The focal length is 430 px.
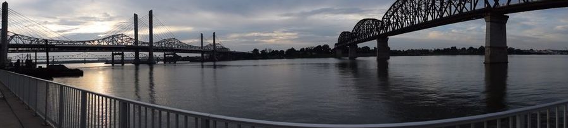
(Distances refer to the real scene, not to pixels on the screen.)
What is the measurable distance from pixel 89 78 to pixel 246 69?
2779 cm

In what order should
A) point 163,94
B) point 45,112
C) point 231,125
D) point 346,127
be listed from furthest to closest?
1. point 163,94
2. point 231,125
3. point 45,112
4. point 346,127

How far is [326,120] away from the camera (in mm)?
15882

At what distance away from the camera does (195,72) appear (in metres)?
73.6

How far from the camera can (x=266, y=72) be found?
64.1 m

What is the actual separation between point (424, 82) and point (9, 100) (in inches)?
1209

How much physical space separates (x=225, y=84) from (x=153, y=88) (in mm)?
6093

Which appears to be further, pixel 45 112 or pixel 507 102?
pixel 507 102

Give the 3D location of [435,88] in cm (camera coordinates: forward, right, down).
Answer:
(3027, 1106, 177)

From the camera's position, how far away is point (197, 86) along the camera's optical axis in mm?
36860

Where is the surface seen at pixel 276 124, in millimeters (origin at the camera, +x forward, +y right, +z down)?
(3827, -63, 538)

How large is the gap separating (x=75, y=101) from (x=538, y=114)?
775cm

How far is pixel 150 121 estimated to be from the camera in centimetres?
1500

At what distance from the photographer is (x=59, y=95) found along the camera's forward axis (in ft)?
30.6

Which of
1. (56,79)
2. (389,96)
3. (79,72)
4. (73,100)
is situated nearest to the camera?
(73,100)

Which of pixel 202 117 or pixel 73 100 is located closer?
pixel 202 117

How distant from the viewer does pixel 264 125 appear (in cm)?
390

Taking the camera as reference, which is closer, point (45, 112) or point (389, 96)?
point (45, 112)

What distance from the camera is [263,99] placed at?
24.2m

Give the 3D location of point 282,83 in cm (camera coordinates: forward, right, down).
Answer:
(3937, -13, 175)

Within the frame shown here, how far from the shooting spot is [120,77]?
2371 inches

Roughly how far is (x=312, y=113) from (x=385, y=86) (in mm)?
15499

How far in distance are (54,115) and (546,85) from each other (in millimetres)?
33230
